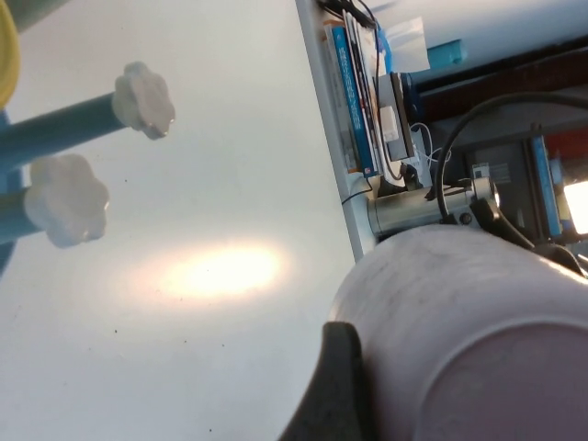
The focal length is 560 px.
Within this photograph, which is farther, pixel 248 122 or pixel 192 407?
pixel 248 122

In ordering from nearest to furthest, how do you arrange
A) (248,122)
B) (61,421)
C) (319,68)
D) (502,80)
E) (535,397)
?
(535,397) → (61,421) → (248,122) → (319,68) → (502,80)

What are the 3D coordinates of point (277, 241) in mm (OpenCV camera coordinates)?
(-16, 10, 683)

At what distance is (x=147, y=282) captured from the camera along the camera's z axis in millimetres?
424

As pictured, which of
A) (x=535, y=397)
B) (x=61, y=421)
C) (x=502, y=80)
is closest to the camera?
(x=535, y=397)

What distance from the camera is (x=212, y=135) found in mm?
568

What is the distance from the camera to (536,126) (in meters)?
2.309

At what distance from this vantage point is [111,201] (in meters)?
0.402

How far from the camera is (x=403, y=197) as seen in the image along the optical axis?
108.8cm

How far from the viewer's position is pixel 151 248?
1.432ft

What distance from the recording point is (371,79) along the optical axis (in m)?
1.035

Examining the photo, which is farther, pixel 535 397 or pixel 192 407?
pixel 192 407

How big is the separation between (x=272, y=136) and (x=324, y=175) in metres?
0.212

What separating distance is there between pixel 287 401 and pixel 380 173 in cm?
51.9

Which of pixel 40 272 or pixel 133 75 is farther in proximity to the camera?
pixel 40 272

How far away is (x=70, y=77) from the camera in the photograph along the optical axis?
1.261 ft

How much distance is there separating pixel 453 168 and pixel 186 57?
212.7cm

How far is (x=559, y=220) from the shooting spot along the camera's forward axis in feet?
7.231

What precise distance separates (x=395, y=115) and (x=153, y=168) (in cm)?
70.5

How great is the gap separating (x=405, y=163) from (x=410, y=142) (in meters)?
0.145

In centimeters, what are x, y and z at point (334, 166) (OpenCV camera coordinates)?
(7.8, -11.8, 98.7)

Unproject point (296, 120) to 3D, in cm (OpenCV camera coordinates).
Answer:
(0.8, -16.8, 83.2)

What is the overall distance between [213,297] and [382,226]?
63.5cm
